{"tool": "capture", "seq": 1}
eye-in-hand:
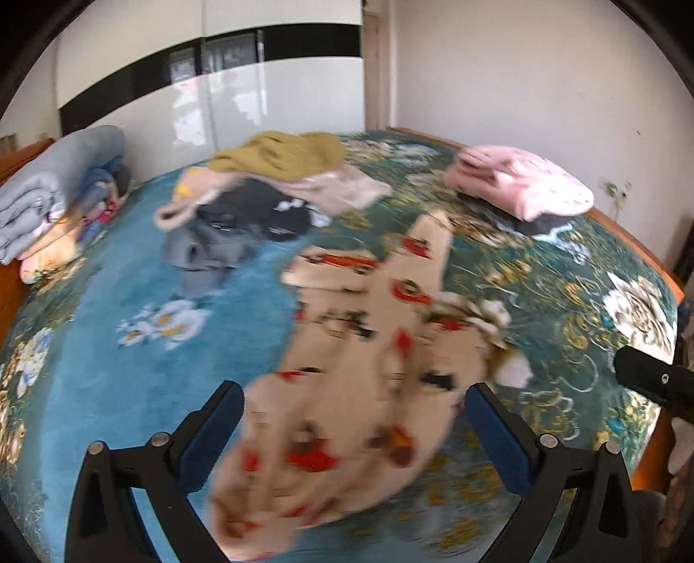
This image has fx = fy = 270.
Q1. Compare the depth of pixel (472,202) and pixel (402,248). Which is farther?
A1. pixel (472,202)

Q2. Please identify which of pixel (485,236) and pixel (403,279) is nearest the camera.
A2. pixel (403,279)

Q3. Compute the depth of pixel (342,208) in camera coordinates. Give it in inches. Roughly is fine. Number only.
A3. 18

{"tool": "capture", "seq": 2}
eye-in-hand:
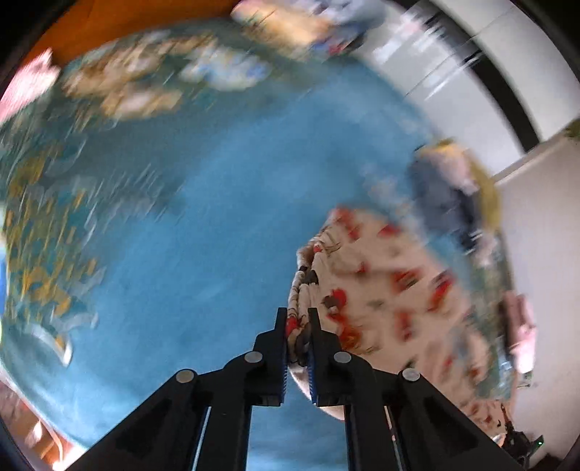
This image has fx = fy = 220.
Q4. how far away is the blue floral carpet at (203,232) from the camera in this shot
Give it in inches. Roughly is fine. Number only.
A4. 8

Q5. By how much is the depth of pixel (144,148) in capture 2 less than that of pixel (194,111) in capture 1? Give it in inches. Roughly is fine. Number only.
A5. 35

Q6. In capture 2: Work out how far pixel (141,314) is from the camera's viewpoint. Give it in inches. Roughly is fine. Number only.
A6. 6

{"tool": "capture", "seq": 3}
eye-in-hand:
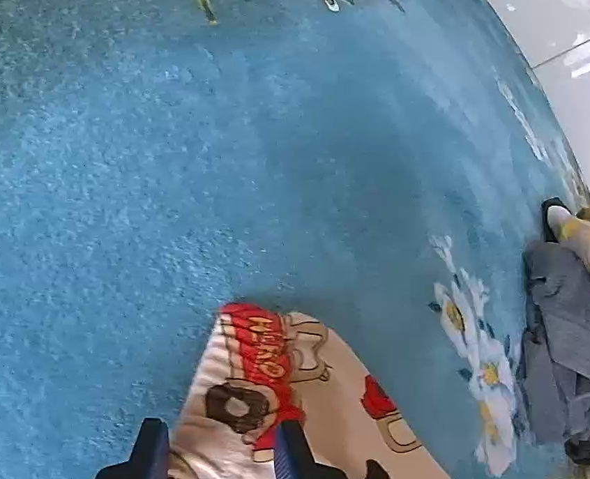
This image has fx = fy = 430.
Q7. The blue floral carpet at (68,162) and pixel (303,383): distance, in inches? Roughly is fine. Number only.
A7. 5

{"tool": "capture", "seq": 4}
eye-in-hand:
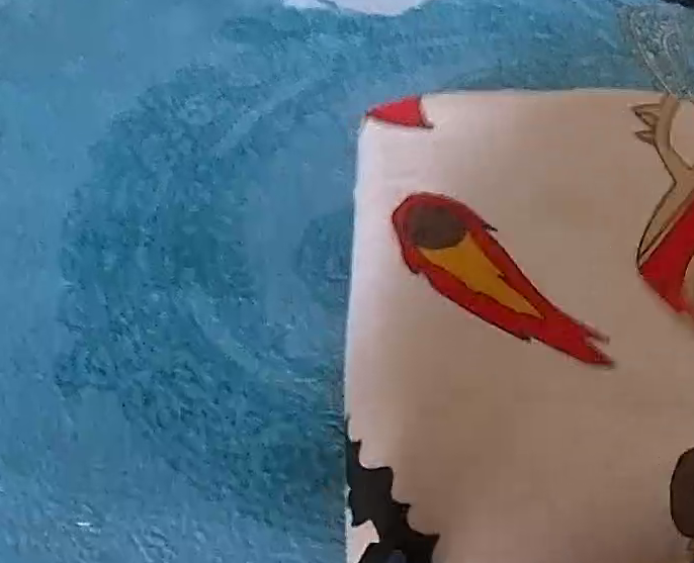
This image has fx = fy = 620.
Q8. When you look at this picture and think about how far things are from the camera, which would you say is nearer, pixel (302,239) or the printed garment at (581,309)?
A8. printed garment at (581,309)

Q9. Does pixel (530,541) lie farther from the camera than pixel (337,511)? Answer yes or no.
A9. No.

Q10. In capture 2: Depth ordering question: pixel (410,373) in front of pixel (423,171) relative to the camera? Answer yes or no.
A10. Yes.

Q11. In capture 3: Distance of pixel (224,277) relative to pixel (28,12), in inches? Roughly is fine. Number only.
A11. 6

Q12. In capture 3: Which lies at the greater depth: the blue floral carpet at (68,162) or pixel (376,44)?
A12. pixel (376,44)

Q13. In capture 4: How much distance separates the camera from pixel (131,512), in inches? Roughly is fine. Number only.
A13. 5

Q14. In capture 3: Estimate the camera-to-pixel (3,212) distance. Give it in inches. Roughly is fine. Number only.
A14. 5

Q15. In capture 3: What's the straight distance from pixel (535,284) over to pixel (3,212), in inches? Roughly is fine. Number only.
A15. 17

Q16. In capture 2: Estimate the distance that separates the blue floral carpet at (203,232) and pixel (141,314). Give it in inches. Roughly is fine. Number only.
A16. 4

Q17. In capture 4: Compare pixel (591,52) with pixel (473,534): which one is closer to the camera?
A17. pixel (473,534)

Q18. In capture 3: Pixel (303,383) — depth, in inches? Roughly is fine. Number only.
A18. 6

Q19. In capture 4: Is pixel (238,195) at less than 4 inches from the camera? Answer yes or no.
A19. No.

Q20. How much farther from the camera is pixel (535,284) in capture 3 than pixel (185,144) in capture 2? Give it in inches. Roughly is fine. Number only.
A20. 6

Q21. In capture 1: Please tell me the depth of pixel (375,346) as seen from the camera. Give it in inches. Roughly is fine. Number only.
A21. 10

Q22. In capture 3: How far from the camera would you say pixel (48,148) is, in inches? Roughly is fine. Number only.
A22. 5

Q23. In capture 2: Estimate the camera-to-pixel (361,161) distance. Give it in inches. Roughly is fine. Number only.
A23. 16

